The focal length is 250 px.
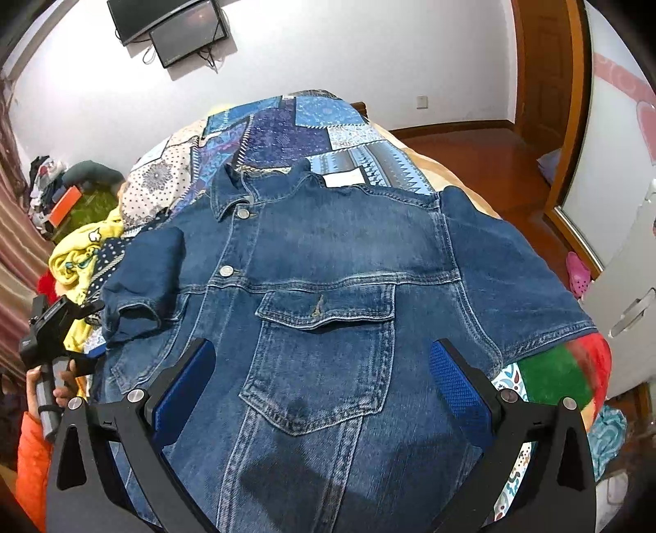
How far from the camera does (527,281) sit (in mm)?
196

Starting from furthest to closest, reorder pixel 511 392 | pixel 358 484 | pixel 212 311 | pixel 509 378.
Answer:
pixel 212 311, pixel 509 378, pixel 358 484, pixel 511 392

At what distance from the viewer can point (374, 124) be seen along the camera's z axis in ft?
2.021

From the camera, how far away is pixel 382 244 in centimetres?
25.9

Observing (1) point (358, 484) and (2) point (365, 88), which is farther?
(2) point (365, 88)

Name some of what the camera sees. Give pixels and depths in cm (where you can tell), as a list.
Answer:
- blue denim short-sleeved jacket [328, 262]: 26.9 cm
- wooden door [545, 82]
- blue patchwork quilt [311, 131]: 57.7 cm
- chest pocket [320, 369]: 18.8 cm

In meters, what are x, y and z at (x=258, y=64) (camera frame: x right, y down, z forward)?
(-0.344, -1.151, 1.020)

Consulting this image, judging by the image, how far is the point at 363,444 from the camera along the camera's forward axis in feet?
0.420

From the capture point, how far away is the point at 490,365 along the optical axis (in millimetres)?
149

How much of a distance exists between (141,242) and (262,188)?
8.44 inches

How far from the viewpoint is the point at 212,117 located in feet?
2.249

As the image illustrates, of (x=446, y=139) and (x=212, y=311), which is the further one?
(x=446, y=139)

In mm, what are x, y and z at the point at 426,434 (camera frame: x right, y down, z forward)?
(69, 105, 127)

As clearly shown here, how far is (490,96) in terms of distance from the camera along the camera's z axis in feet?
4.056

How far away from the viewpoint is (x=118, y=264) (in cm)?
42.6

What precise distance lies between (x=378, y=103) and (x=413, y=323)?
1.605m

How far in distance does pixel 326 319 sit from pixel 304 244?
11.0 centimetres

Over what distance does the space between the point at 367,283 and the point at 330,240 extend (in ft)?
0.251
